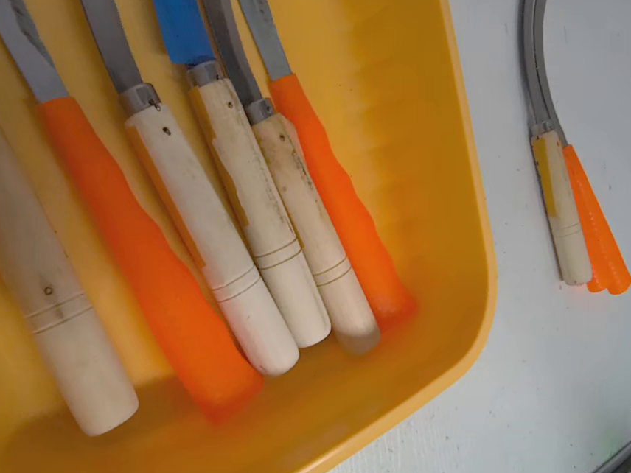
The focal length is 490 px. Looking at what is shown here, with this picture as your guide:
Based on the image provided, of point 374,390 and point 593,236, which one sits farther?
point 593,236

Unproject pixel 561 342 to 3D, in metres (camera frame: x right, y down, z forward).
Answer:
(0.217, 0.089, 0.441)

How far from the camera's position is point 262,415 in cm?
22.7

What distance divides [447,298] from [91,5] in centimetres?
22.1

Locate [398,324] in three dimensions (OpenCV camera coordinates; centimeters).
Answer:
(4.7, 4.8, 28.1)

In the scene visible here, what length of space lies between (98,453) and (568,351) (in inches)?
15.78

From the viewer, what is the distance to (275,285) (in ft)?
0.789

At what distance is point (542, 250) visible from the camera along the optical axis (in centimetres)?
43.5

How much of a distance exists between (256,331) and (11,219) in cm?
10.9

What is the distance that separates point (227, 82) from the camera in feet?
0.755

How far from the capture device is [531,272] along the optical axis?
423 mm

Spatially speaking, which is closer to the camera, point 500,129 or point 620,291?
point 500,129

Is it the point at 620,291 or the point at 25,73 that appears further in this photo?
the point at 620,291

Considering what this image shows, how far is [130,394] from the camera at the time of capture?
0.657ft

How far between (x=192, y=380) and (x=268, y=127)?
11.7 centimetres

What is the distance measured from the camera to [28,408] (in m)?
0.196

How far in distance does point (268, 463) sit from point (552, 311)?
0.331 metres

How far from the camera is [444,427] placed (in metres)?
0.346

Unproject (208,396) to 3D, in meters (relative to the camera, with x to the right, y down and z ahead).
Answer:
(-0.048, 0.069, 0.220)

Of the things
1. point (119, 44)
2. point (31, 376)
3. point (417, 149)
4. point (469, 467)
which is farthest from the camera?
point (469, 467)

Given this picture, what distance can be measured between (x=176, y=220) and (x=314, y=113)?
0.108 m

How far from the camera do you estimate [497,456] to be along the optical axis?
0.380 metres

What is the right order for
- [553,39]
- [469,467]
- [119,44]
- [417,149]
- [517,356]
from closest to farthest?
[119,44]
[417,149]
[469,467]
[517,356]
[553,39]
